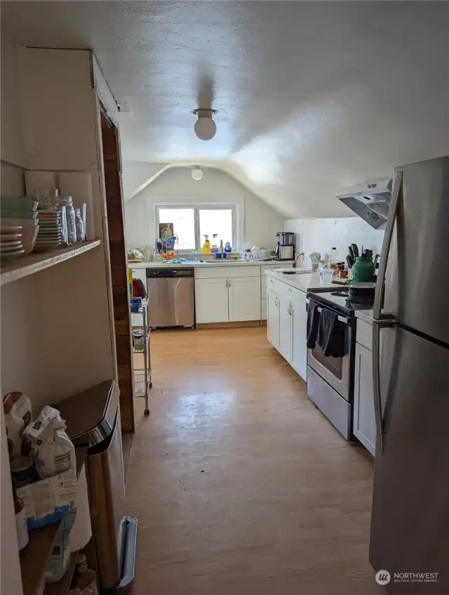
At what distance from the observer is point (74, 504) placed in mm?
1174

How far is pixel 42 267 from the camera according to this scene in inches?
38.9

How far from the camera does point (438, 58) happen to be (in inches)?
63.3

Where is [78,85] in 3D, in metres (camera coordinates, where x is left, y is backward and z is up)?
(0.62, -1.78, 0.90)

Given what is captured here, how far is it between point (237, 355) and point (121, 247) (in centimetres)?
214

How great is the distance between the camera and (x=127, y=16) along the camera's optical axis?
56.5 inches

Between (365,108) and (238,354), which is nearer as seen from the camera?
(365,108)

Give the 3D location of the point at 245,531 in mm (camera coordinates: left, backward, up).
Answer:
(-97, -1961, -1099)

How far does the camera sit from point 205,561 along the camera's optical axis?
1795 millimetres

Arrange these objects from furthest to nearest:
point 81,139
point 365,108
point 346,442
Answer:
1. point 346,442
2. point 365,108
3. point 81,139

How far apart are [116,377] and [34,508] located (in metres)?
1.01

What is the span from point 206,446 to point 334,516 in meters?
0.93

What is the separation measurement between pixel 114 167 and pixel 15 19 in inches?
45.9

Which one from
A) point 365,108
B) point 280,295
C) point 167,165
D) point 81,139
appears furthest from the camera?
point 167,165

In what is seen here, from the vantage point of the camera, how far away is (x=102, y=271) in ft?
6.28

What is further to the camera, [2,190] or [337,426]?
[337,426]

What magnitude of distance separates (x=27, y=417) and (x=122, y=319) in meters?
1.46

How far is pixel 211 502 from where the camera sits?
217 cm

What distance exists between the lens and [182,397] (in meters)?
3.44

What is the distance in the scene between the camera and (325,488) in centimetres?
226

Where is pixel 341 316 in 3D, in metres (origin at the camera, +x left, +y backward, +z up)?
(-0.74, -2.66, -0.12)

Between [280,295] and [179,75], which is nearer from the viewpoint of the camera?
[179,75]

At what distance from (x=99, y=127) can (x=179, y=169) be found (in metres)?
3.99
